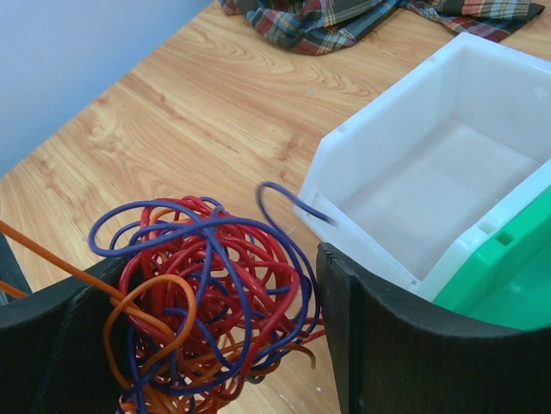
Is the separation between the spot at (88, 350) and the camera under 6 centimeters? Nope.
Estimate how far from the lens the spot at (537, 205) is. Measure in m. Roughly 0.204 meters.
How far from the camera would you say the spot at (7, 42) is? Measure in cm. Roughly 45.3 centimeters.
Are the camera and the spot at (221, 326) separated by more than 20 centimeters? Nope.
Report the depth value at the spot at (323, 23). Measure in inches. Roughly 16.7 inches.
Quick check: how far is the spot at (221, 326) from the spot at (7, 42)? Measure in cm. Roughly 53.7 centimeters.
